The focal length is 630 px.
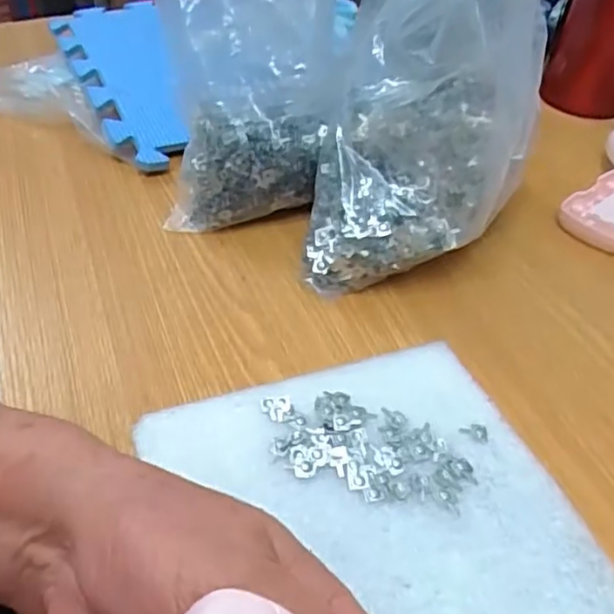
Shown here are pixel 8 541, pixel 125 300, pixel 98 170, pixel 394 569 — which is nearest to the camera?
pixel 8 541

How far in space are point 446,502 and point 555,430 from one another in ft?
0.29

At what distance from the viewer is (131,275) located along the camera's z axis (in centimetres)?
41.4

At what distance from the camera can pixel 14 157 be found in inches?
20.96

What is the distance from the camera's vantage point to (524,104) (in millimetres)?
411

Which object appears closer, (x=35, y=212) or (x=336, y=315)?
(x=336, y=315)

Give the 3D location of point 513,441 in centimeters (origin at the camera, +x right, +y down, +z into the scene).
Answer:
(10.5, 6.8, 34.0)

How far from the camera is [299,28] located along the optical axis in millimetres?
405

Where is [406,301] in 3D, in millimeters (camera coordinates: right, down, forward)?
(64, -4, 421)

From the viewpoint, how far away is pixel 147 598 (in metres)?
0.18

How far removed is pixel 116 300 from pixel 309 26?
21.9 centimetres

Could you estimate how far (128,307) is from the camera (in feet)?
1.29

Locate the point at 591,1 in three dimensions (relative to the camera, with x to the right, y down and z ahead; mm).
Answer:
(248, -267, 560)

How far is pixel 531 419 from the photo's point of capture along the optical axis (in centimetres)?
36.5

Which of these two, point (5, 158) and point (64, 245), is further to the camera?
point (5, 158)

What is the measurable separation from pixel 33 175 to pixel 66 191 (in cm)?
4.4

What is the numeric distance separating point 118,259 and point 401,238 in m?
0.19

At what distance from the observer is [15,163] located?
0.53 metres

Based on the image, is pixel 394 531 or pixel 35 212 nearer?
pixel 394 531

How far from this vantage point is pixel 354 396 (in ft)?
1.14

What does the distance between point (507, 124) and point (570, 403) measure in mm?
177

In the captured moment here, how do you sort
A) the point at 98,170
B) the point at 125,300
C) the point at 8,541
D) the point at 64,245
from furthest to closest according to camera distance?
the point at 98,170, the point at 64,245, the point at 125,300, the point at 8,541

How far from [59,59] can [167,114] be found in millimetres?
271
